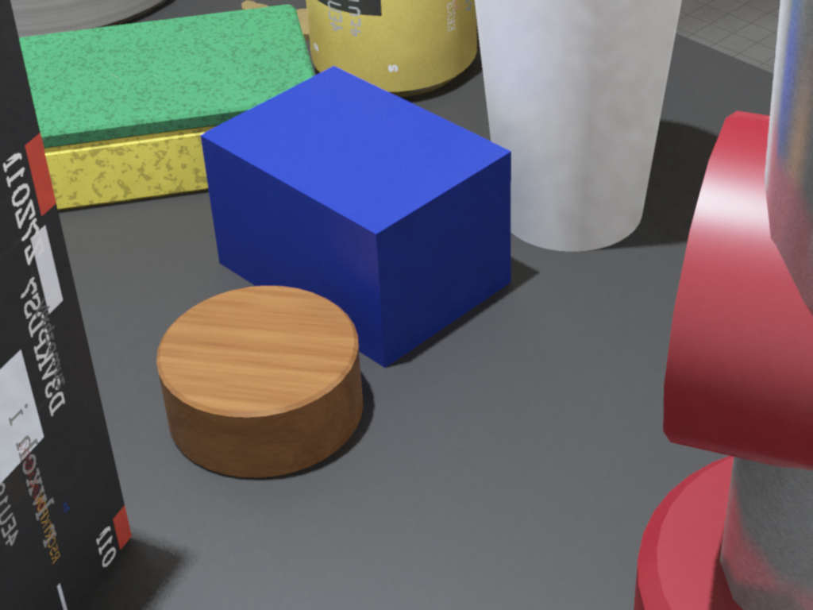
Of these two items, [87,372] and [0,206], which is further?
[87,372]

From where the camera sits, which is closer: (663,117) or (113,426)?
(113,426)

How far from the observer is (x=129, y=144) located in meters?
0.50

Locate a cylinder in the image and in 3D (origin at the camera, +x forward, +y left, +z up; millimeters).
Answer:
(261,380), at (400, 39, -20)

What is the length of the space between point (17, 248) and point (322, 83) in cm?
17.7

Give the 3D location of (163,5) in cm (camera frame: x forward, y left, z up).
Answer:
(62.4, 10.1, 12.5)

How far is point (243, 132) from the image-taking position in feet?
1.48

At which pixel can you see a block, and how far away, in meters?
(362, 207), 0.419 meters

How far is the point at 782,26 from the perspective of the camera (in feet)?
0.76

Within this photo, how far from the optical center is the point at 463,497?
397mm

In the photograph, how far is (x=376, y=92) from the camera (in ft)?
1.53

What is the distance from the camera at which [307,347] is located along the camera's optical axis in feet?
1.34

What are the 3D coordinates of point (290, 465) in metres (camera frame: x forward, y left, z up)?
(0.403, 0.031, -0.043)

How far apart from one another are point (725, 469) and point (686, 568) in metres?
0.03

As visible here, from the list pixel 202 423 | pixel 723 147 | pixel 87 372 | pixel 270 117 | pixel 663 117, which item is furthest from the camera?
pixel 663 117

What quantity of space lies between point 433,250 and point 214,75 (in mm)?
127

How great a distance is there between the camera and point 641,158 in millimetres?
464

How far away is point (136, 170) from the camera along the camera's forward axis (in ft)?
1.65

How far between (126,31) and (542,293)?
0.619 ft
